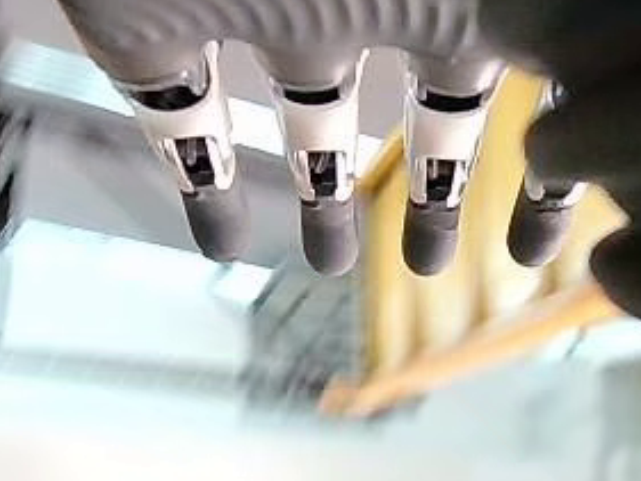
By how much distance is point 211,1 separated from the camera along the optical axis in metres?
0.10

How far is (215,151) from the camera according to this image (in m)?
0.15

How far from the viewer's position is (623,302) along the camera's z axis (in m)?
0.08

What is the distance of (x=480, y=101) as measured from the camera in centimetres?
14.3

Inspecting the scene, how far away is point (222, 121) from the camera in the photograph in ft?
0.48

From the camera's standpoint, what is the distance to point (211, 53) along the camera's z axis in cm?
12.0

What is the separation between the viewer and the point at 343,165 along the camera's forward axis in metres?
0.17

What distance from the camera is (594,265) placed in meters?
0.09
